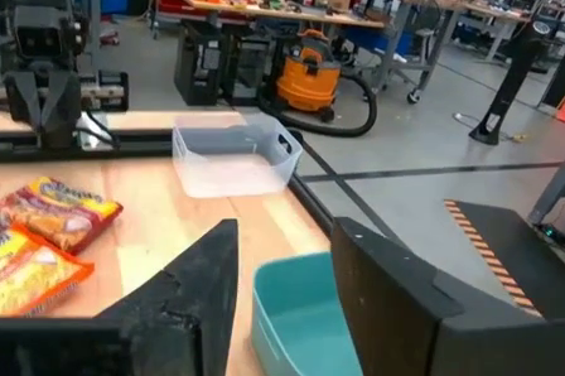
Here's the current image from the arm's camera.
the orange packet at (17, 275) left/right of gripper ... left
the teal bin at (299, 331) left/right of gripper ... right
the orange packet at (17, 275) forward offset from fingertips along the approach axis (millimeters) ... 244
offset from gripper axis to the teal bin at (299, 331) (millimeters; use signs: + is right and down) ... (50, 275)
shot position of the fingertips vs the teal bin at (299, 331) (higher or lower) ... higher
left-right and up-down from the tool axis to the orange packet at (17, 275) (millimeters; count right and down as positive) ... (-237, 191)
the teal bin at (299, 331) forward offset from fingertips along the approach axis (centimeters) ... 26.0
